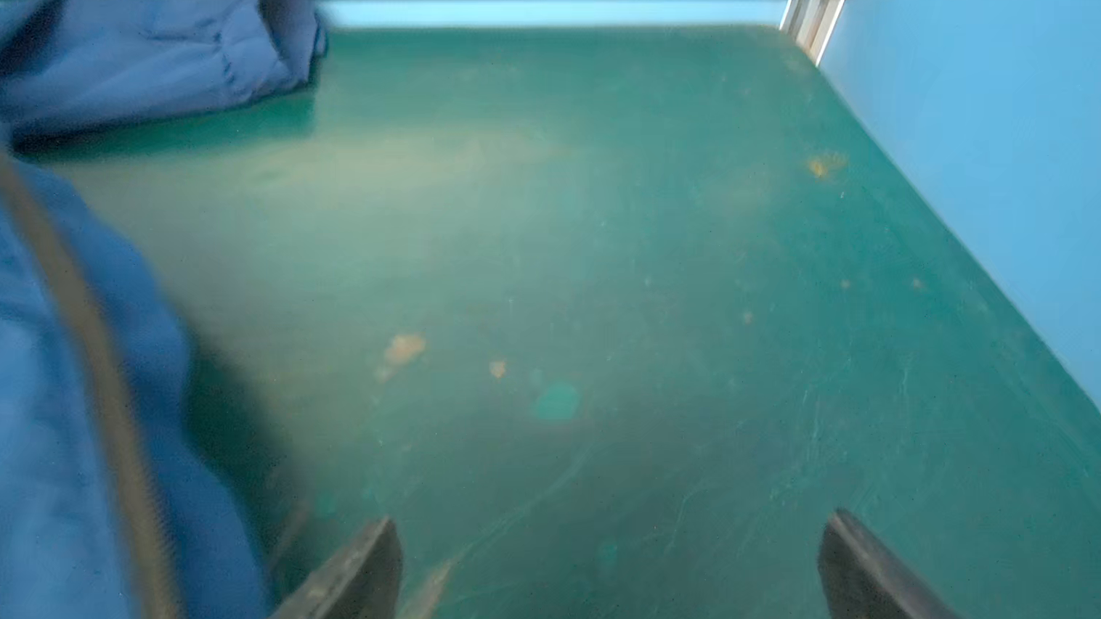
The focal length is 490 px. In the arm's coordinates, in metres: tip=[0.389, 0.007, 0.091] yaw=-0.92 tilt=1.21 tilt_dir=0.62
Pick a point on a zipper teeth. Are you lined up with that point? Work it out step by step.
Zipper teeth: at (39, 228)
Going straight down, the gripper lands at: (574, 617)
Gap right in the image ≈ -0.159 m
Gap up in the image ≈ 0.076 m
Image right, in the arm's axes = (cos(yaw), sin(yaw)) = (cos(-0.92), sin(-0.92)) = (0.606, -0.796)
Image up, in the arm's axes = (-sin(yaw), cos(yaw)) = (0.796, 0.606)
Move = gap right × image right + gap up × image up = -0.159 × (0.606, -0.796) + 0.076 × (0.796, 0.606) = (-0.036, 0.173) m
Goal = tip + move = (0.389, 0.007) + (-0.036, 0.173) = (0.353, 0.180) m
Distance to move = √((-0.036)² + 0.173²) = 0.177 m
Lined up (within 0.02 m)? 0.177 ≥ 0.02, so no
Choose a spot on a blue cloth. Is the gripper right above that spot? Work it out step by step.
Blue cloth: at (209, 50)
Going straight down, the gripper lands at: (574, 617)
Gap right in the image ≈ -0.226 m
Gap up in the image ≈ 0.258 m
Image right, in the arm's axes = (cos(yaw), sin(yaw)) = (cos(-0.92), sin(-0.92)) = (0.606, -0.796)
Image up, in the arm's axes = (-sin(yaw), cos(yaw)) = (0.796, 0.606)
Move = gap right × image right + gap up × image up = -0.226 × (0.606, -0.796) + 0.258 × (0.796, 0.606) = (0.068, 0.336) m
Goal = tip + move = (0.389, 0.007) + (0.068, 0.336) = (0.457, 0.343) m
Distance to move = √(0.068² + 0.336²) = 0.343 m
Lined up (within 0.02 m)? 0.343 ≥ 0.02, so no
